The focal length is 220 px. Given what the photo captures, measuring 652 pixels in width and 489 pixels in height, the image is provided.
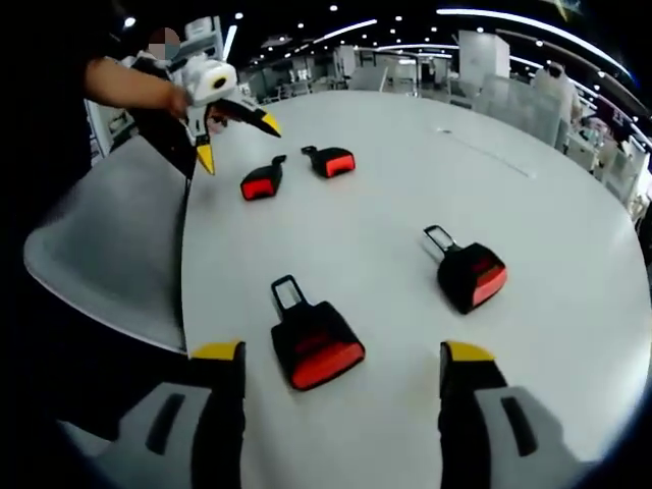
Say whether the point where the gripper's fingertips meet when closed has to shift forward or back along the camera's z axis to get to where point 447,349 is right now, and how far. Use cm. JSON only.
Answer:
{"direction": "back", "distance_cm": 4.7}

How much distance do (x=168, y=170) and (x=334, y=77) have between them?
553.4 centimetres

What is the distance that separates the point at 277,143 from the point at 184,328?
46.9cm

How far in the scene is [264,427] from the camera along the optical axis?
0.326ft

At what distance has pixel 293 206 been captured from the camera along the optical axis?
0.856ft

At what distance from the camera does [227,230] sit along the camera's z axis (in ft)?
0.808

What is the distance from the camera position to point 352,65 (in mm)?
4329

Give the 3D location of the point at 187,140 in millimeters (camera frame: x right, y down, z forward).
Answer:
(-796, -599, 857)

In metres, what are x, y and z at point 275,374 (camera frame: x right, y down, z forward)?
(-0.040, 0.086, 0.127)

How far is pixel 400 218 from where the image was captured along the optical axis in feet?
0.733

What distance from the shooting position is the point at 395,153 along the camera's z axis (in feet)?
1.155

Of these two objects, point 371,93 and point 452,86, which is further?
point 452,86

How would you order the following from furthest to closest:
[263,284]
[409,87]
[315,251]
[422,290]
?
[409,87] → [315,251] → [263,284] → [422,290]

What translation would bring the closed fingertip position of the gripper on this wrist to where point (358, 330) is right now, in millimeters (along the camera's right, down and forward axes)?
(13, -4, 20)

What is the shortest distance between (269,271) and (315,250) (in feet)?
0.157

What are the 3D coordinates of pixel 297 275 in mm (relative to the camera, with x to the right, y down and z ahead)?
(-32, 22, 186)

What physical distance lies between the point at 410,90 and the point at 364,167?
6.292 meters

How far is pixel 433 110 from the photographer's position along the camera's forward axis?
667 mm

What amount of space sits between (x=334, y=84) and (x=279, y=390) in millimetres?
5711

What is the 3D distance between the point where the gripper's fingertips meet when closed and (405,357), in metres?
0.045

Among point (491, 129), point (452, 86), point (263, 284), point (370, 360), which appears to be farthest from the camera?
point (452, 86)

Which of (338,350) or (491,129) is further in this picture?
(491,129)

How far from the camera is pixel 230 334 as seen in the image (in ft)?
0.492

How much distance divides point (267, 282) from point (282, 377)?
0.086m

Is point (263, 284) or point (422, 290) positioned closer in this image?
point (422, 290)

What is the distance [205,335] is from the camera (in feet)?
0.492

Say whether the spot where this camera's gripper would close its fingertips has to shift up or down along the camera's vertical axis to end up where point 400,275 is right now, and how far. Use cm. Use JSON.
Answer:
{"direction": "up", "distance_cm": 4.0}
